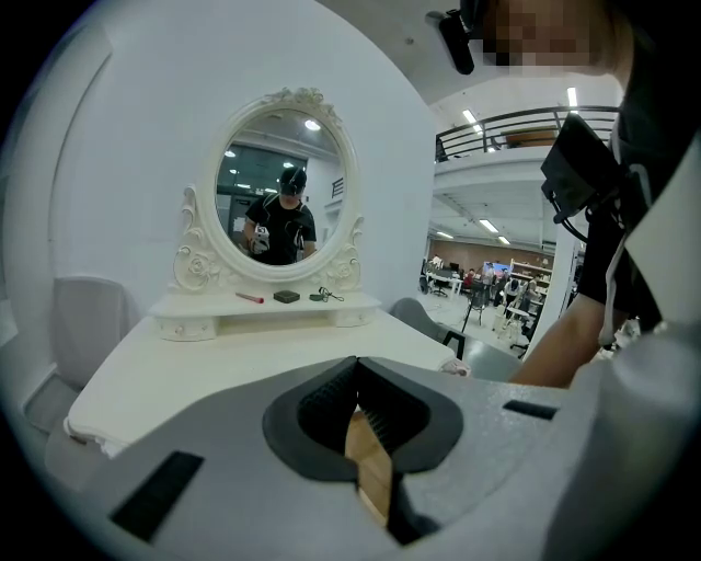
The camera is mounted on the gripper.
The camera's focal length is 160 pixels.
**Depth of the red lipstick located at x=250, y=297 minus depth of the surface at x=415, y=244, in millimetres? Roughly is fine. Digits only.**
-448

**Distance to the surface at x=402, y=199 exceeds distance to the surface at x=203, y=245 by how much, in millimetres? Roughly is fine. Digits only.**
385

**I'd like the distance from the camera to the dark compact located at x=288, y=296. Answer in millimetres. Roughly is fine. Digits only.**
508

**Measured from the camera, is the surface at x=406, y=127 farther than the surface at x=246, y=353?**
yes

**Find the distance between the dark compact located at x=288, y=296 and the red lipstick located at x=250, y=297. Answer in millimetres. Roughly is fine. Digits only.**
122

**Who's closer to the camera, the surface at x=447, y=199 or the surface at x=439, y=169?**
surface at x=439, y=169

